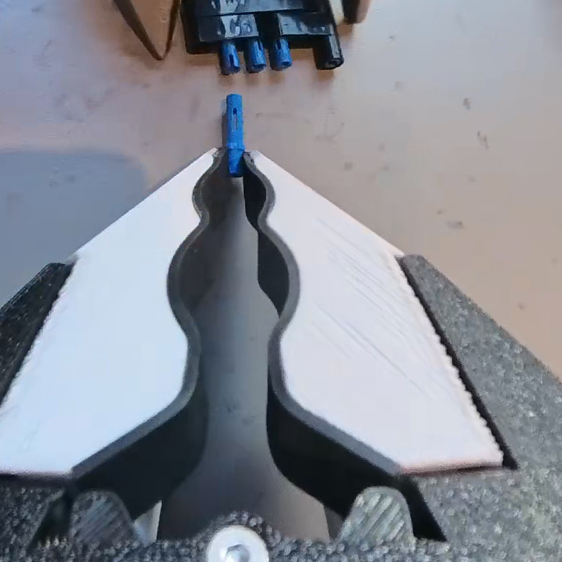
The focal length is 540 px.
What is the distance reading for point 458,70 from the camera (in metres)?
0.179

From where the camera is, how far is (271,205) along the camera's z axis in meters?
0.112

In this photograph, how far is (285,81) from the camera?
16.1 centimetres

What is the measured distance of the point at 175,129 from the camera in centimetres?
15.0

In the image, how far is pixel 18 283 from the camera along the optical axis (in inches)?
5.28

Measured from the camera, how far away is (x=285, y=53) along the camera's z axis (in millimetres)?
155
